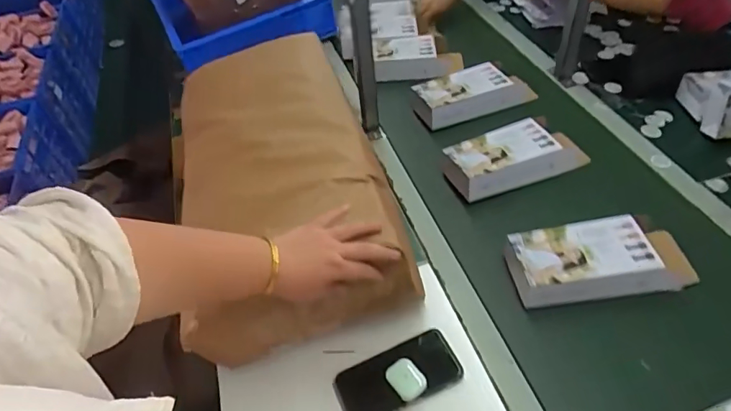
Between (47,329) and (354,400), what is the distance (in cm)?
41.4

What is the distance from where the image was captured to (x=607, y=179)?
0.80 metres

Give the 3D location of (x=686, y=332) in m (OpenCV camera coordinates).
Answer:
(0.447, 0.177, 0.669)

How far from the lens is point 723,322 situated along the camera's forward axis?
2.130ft

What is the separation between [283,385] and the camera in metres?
0.64

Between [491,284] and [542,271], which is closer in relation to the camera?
[542,271]

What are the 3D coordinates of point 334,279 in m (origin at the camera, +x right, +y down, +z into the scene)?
(-0.036, 0.087, 0.558)

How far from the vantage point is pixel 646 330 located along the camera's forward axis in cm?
68.4

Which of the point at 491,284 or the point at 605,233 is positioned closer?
the point at 605,233

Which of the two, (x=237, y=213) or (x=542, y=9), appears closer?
(x=237, y=213)

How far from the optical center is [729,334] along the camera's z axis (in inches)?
25.54

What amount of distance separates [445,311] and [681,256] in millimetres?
341

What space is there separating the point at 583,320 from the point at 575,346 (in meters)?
0.04

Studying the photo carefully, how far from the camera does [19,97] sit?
158.5 centimetres

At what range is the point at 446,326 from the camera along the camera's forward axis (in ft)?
2.20

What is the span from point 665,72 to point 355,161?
68.8cm

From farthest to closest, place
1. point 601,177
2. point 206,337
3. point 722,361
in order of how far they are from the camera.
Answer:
point 601,177, point 722,361, point 206,337

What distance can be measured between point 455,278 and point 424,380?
171 mm

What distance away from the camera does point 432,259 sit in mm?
749

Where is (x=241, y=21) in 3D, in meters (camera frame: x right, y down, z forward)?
(-0.261, -0.388, 1.011)

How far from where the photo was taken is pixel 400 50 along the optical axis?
3.418ft

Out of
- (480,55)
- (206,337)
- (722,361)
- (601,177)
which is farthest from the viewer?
(480,55)

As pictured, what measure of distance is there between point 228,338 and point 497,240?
1.458ft
